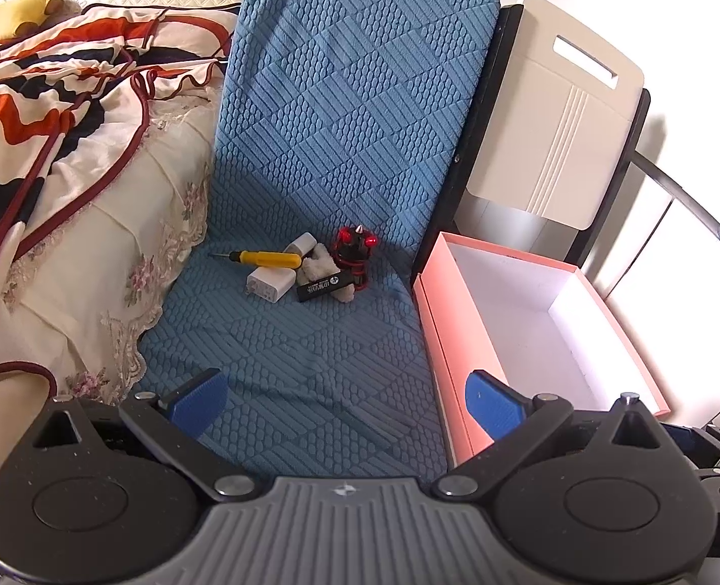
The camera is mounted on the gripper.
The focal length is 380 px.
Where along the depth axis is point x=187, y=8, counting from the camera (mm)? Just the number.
890
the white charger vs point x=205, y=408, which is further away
white charger
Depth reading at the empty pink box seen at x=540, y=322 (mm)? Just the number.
671
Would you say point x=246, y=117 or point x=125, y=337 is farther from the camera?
point x=246, y=117
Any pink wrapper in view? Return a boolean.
False
